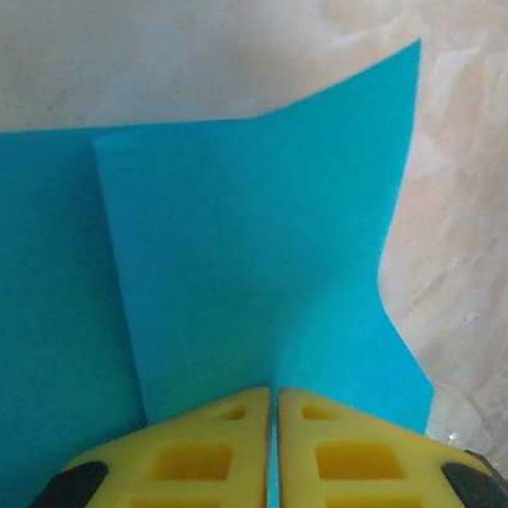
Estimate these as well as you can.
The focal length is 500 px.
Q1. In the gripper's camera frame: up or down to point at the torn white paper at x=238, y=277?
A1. No torn white paper in view, so I can't say.

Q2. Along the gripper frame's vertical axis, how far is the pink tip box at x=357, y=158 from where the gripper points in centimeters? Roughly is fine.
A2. This photo doesn't show any pink tip box.

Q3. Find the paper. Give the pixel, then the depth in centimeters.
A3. x=254, y=240, 8 cm

